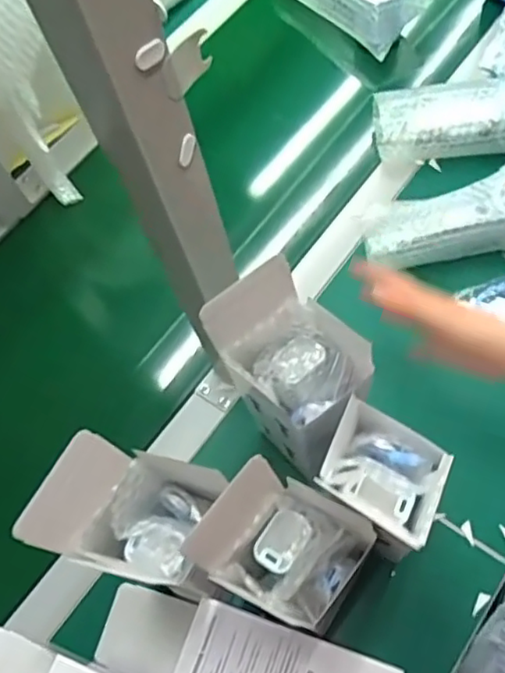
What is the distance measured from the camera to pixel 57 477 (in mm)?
371

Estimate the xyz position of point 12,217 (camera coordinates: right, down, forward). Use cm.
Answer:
(-26.7, -13.3, 74.6)

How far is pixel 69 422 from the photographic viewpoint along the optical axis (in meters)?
1.095

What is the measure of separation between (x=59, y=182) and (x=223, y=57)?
1.463 ft

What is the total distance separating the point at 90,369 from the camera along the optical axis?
106.0 centimetres

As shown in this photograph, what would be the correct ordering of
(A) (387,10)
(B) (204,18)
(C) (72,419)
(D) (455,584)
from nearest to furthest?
(D) (455,584)
(A) (387,10)
(B) (204,18)
(C) (72,419)

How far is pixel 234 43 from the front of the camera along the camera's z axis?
3.281 feet

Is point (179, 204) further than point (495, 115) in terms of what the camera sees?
No

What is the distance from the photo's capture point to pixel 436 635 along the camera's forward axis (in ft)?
1.734

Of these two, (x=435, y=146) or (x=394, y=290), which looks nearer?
(x=394, y=290)

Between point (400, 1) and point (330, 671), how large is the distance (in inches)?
28.79

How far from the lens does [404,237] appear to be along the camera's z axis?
0.623m

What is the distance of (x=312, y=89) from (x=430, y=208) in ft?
1.701

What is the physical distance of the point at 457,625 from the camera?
0.527 meters

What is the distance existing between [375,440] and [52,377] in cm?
70.8

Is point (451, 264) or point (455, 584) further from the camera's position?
point (451, 264)

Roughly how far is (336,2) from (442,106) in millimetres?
225

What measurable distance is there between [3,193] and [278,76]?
53.8cm

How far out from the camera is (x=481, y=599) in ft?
1.706

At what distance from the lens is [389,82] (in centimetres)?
84.8

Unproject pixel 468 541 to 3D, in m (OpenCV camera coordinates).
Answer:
(0.196, 0.186, 0.540)

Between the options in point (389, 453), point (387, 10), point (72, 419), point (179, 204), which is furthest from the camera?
point (72, 419)

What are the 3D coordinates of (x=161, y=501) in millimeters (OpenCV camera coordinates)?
(-65, 122, 467)
